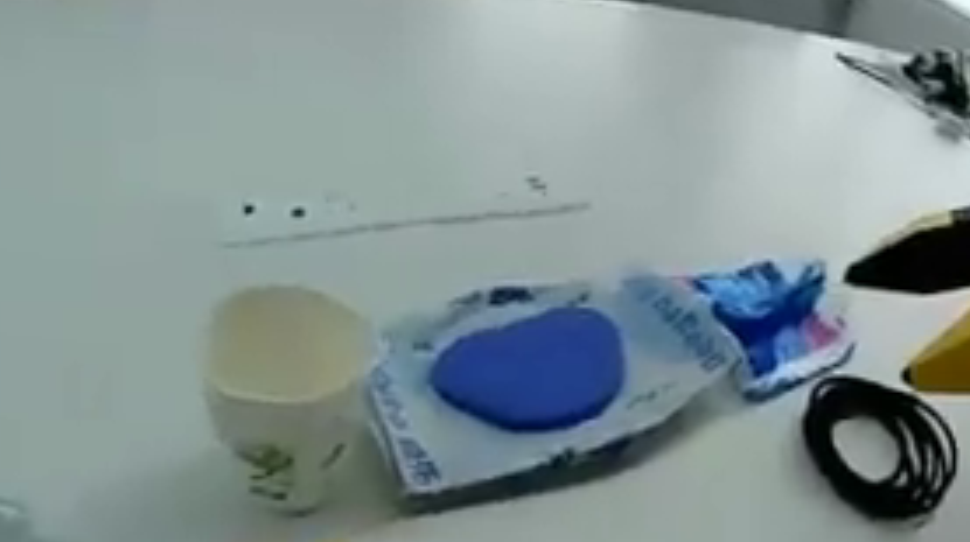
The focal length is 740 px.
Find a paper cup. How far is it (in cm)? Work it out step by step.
Pixel: (292, 351)
Edge pixels: (261, 499), (301, 289)
Size in pixels = √((301 - 261)² + (499 - 289)²) = 214 px
Real size ≈ 8.9 cm
Depth = focal length × real size / size in pixels = 740 × 8.9 / 214 = 30.8 cm
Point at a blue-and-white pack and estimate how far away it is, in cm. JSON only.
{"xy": [681, 351], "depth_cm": 41.6}
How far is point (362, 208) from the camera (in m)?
0.504
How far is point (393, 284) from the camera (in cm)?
44.7
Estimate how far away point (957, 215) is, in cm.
23.8
